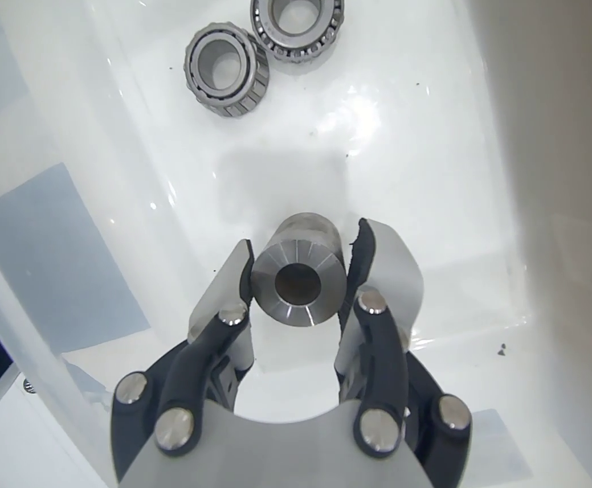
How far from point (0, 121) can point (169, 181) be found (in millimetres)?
120

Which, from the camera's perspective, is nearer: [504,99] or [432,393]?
[432,393]

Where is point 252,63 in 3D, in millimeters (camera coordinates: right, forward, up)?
(-19, 113, 77)

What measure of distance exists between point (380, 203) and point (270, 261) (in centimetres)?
6.9

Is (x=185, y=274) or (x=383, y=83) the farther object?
(x=185, y=274)

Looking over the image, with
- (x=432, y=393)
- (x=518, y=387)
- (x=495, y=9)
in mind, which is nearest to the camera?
(x=432, y=393)

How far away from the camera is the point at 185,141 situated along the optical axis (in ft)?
0.464

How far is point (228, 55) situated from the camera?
0.393 feet

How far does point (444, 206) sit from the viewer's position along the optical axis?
0.443ft

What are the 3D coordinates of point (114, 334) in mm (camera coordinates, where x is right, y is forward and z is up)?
(-130, 190, -65)

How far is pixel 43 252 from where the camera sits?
0.582 ft

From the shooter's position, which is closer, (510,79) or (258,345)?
(510,79)

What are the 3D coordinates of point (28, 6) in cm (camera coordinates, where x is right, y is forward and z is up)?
(-14.7, 12.8, 13.1)

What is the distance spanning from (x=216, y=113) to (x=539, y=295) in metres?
0.189

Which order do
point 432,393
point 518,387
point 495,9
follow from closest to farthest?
1. point 432,393
2. point 495,9
3. point 518,387

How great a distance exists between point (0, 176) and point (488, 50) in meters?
0.286

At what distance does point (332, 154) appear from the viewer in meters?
0.135

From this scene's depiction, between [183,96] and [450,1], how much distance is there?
13.0 cm

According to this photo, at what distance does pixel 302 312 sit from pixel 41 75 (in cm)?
19.3

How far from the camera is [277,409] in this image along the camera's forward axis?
18.8 centimetres

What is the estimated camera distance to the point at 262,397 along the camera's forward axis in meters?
0.187

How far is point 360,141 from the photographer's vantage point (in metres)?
0.131

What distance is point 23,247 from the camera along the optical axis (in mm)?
180
